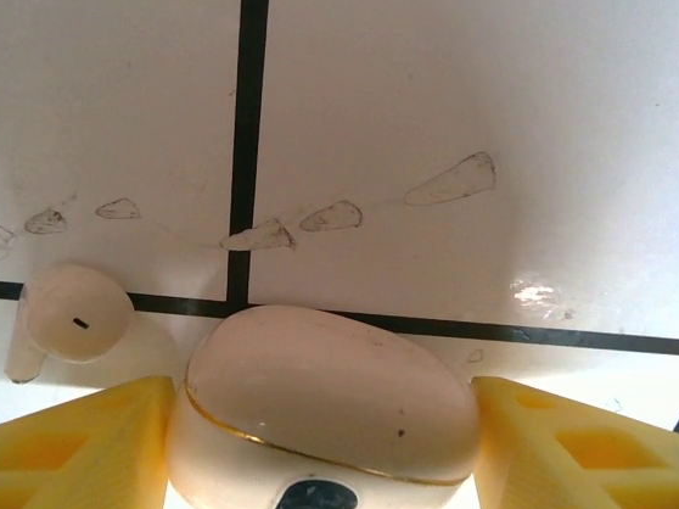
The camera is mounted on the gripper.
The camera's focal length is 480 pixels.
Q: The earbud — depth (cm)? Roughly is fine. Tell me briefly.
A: Close to 8 centimeters.
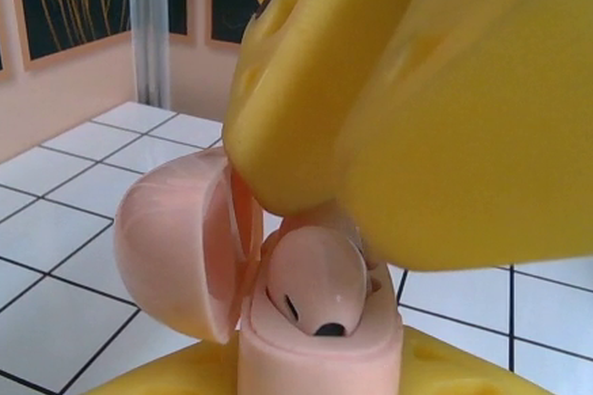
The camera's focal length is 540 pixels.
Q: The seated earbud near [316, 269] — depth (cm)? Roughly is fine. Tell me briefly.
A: Close to 7 centimeters.
